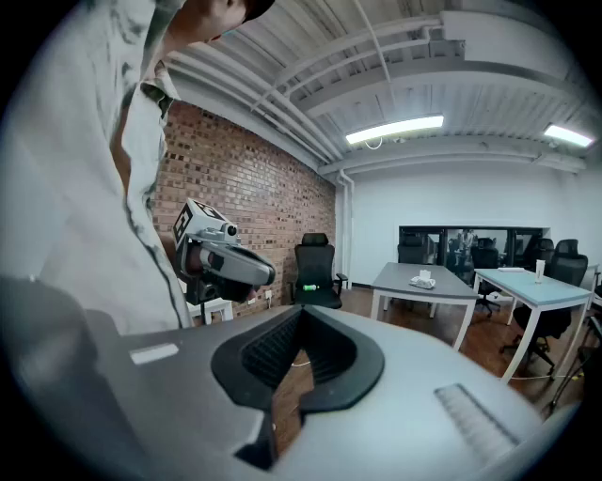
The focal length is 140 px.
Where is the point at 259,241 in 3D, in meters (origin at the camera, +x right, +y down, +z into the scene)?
(-0.495, 0.052, 1.568)

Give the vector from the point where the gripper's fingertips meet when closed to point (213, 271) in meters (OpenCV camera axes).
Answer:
(-0.107, -0.009, 0.055)

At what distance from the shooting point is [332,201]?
10.034 feet

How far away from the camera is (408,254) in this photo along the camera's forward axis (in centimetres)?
214.2

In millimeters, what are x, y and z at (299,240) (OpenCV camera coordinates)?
(-50, 55, 2149)

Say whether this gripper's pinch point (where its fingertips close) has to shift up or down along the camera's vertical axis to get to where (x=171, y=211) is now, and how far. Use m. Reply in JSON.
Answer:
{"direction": "up", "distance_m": 0.256}

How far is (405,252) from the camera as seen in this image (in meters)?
2.172

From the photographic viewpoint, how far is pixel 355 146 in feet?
7.932

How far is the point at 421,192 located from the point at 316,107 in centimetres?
229.0

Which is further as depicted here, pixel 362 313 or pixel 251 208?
pixel 362 313

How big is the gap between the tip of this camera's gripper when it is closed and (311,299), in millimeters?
1448

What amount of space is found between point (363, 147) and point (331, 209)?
1.450m

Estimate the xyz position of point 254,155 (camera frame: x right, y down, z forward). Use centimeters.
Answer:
(-56.4, -95.7, 147.7)

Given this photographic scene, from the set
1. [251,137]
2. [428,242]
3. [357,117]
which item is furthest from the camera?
[428,242]

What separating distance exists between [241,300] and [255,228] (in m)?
1.412

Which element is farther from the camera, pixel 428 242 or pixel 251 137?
pixel 428 242

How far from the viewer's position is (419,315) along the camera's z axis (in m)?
1.543

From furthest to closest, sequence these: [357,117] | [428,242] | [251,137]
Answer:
[428,242] > [357,117] > [251,137]

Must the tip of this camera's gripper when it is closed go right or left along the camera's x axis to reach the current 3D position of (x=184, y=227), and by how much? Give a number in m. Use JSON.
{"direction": "left", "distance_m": 0.162}

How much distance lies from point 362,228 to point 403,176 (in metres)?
1.332

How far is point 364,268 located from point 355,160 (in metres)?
2.067

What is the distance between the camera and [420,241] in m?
2.052

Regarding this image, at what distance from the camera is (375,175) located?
2615 millimetres

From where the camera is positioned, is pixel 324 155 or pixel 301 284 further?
pixel 324 155

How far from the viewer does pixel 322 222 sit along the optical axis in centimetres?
269.6

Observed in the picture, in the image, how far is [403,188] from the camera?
2.312 m

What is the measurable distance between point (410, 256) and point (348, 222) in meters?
1.331
